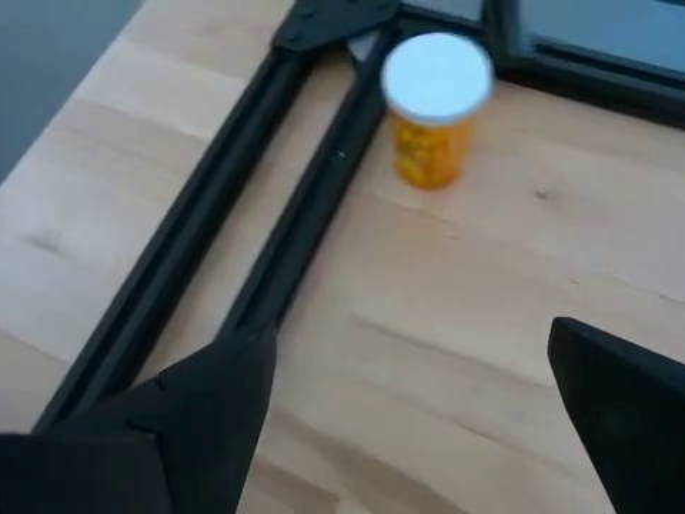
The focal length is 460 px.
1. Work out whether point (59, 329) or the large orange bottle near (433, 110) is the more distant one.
point (59, 329)
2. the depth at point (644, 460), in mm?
72 mm
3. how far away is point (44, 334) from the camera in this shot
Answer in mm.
247 mm
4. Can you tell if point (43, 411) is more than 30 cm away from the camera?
no
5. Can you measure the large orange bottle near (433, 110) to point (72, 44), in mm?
1767 mm
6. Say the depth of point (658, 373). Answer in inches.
2.8 in
